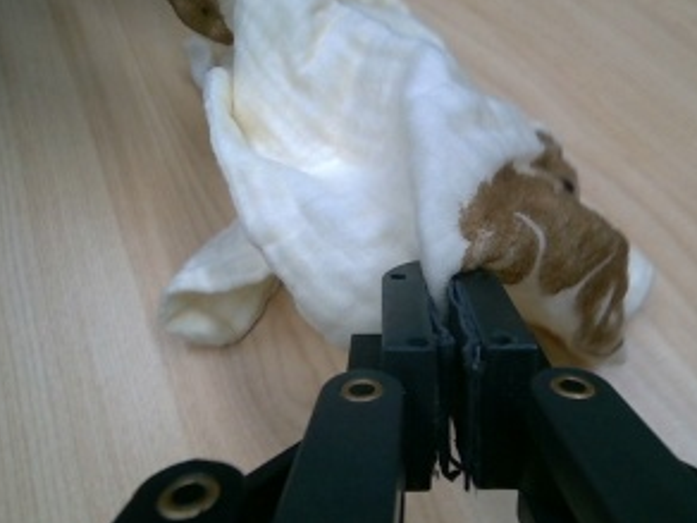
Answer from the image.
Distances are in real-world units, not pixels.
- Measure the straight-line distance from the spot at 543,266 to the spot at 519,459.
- about 4.2 centimetres
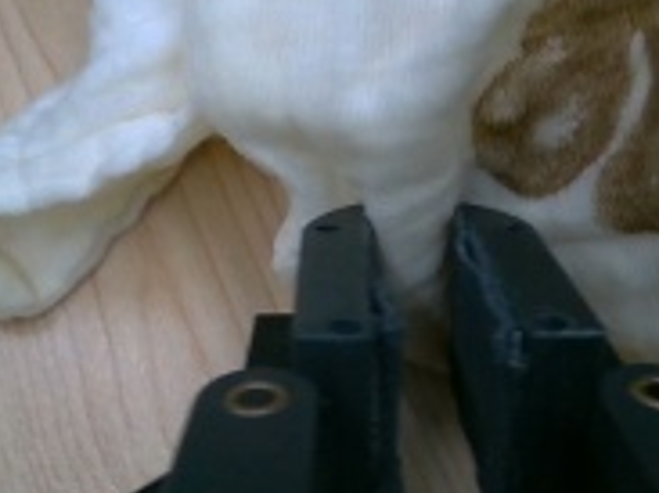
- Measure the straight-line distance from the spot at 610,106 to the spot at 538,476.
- about 3.7 centimetres
